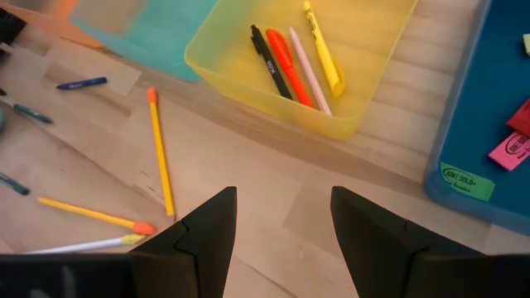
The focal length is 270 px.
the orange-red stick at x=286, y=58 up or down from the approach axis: up
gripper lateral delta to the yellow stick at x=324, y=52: right 56 millimeters
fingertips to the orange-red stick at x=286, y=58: 229 millimeters
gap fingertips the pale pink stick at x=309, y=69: 217 millimeters
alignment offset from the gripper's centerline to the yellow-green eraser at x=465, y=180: right 161 millimeters, then down 48 millimeters
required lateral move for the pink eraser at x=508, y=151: right
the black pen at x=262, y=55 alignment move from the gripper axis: left 11 millimeters, then up 49 millimeters
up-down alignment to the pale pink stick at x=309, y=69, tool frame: up 35 millimeters
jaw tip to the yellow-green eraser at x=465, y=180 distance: 200 millimeters
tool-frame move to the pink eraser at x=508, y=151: right 194 millimeters, then down 23 millimeters, then forward 112 millimeters
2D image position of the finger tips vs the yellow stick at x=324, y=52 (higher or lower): lower
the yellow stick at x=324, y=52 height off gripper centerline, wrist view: up 52 millimeters
